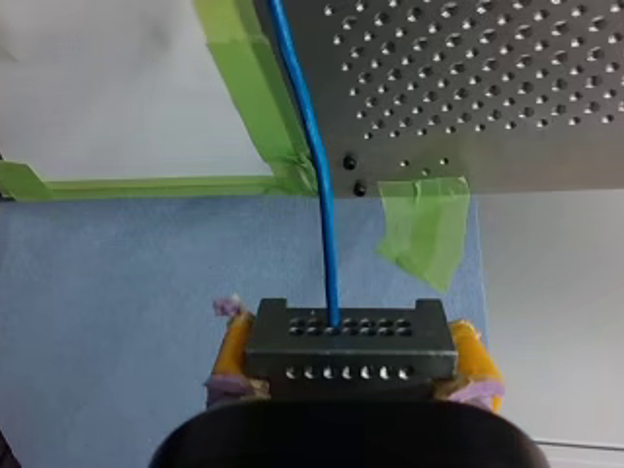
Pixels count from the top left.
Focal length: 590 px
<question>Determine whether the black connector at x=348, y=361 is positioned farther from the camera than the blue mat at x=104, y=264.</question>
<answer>No.</answer>
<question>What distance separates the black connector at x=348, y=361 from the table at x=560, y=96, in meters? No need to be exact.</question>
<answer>0.31</answer>
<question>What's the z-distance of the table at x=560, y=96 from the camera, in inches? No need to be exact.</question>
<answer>14</answer>
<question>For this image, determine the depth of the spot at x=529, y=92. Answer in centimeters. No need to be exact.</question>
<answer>37</answer>
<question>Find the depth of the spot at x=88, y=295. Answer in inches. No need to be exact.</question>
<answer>28</answer>
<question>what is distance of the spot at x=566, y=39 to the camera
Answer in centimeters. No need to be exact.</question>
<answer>34</answer>
